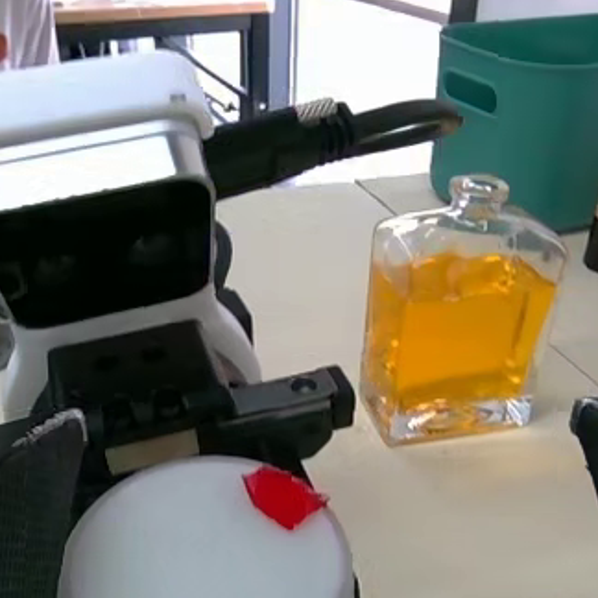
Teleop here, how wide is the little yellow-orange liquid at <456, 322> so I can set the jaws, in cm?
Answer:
9.1
